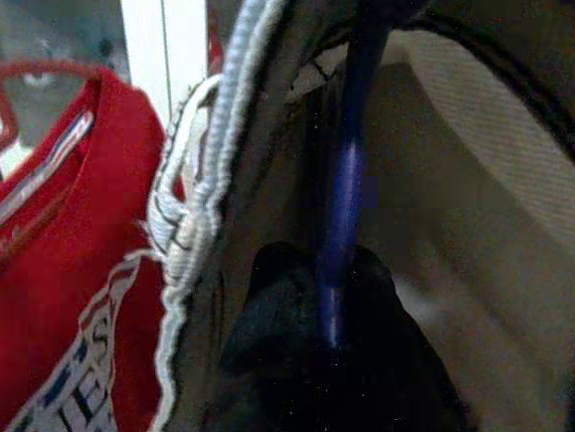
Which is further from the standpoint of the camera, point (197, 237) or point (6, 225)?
point (6, 225)

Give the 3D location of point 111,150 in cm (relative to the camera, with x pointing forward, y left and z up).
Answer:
(27.2, 12.0, 4.4)

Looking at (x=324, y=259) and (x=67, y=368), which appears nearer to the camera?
(x=324, y=259)

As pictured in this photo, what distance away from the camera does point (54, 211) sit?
0.781 ft

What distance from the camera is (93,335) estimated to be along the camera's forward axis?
27.4 centimetres

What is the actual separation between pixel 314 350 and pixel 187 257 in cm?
2.5

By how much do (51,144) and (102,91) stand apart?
0.054 meters

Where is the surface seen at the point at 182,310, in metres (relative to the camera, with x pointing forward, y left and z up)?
(0.071, 0.019, -0.017)

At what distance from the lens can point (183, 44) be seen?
23.31 inches

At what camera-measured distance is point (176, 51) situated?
599mm

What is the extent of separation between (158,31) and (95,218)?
0.426m

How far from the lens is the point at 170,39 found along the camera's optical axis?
0.589 metres

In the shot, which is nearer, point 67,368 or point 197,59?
point 67,368

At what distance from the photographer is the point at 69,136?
242mm

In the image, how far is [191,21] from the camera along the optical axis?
0.572m

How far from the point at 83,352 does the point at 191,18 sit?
481 mm

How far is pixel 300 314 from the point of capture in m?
0.065

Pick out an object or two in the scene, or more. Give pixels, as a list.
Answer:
- blue hanger (341, 203)
